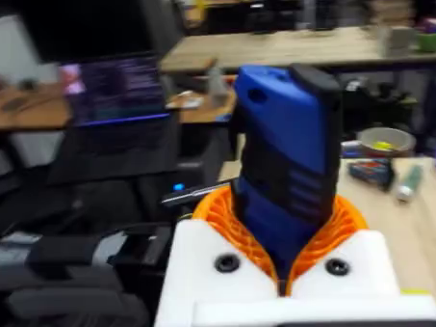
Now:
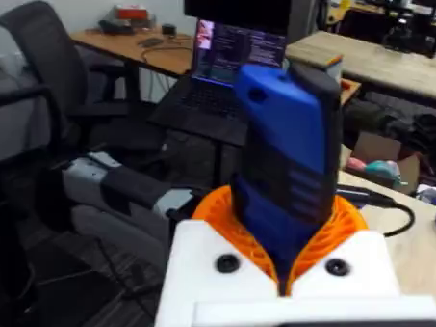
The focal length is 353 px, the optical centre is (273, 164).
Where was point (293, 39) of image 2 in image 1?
[162, 53]
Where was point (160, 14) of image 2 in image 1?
[11, 72]
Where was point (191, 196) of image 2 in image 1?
[125, 237]
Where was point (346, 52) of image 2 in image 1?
[219, 50]
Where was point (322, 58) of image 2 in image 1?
[201, 62]
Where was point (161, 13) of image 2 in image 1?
[12, 71]
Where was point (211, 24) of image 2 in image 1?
[76, 66]
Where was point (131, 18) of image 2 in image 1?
out of view
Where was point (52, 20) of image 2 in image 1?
out of view
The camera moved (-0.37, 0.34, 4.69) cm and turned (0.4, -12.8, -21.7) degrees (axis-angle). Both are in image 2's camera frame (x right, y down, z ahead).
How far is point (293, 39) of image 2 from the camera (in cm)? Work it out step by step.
In image 1: (162, 53)
Lens distortion: small
Corrected for the turn = (162, 53) rotated by (-0.4, 12.8, 21.7) degrees = (289, 41)
Disparity in x = 289 - 293 = -4 px, too small to triangulate
Estimated depth ≈ 278.2 cm
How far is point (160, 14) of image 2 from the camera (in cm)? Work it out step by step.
In image 1: (11, 72)
Lens distortion: small
Corrected for the turn = (11, 72) rotated by (-0.4, 12.8, 21.7) degrees = (160, 18)
Disparity in y = 18 - 14 = 4 px, too small to triangulate
Estimated depth ≈ 243.5 cm
